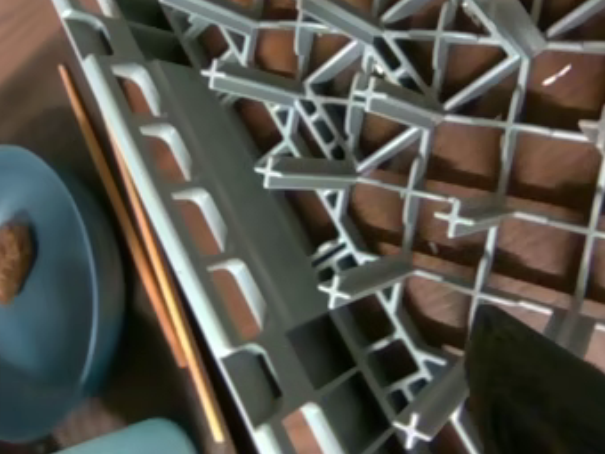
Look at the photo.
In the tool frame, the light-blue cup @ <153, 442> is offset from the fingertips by five centimetres left, twenty-five centimetres down and eighteen centimetres forward.
